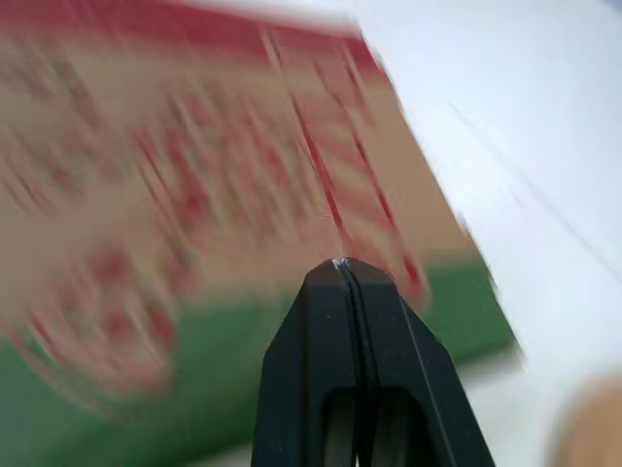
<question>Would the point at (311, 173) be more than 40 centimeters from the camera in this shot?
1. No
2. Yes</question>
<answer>1</answer>
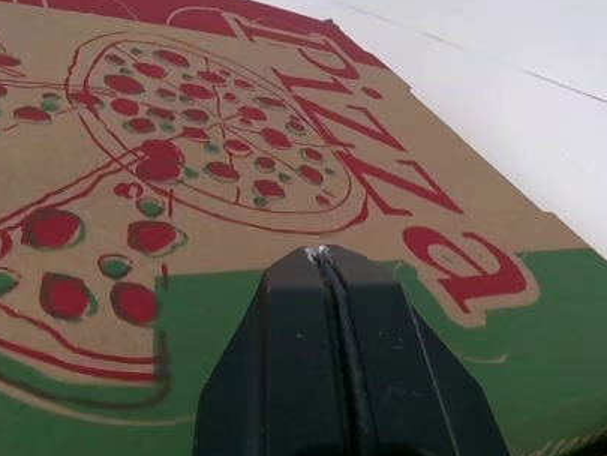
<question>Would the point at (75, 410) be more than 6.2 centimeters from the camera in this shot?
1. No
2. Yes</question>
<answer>2</answer>
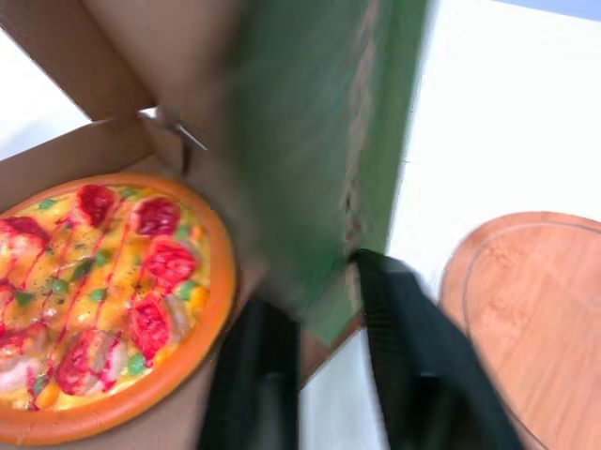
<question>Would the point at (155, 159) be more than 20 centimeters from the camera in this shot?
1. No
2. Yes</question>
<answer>2</answer>
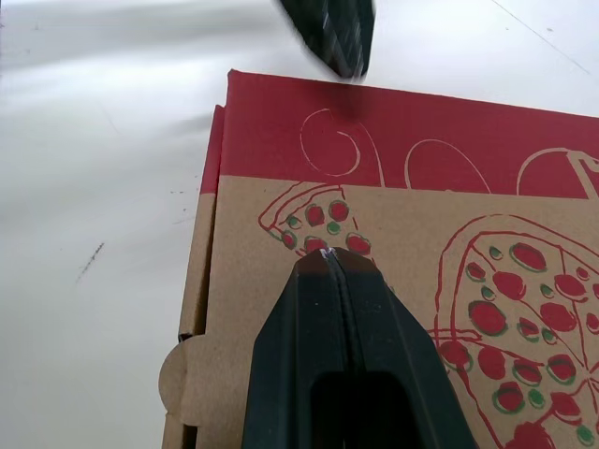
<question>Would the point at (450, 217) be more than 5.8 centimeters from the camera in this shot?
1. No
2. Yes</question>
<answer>2</answer>
